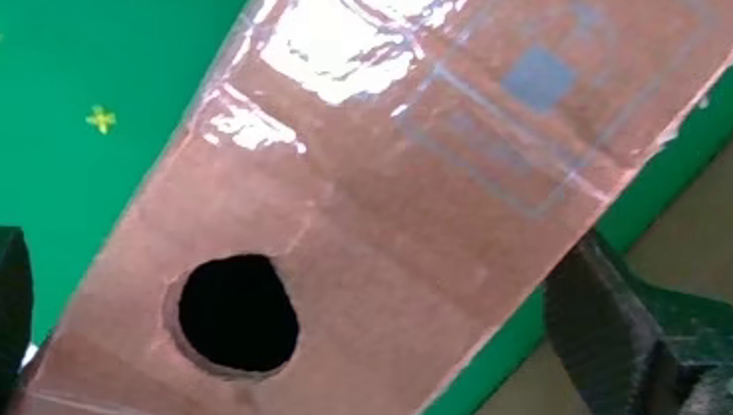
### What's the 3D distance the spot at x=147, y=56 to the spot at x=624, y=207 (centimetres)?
20.8 centimetres

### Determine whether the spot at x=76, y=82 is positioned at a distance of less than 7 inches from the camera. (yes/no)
no

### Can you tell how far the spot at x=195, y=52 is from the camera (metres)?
0.362 metres

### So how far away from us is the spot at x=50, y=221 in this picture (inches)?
15.7 inches

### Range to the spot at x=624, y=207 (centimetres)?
37.3 centimetres

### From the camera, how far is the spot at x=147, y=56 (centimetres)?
36.3 centimetres

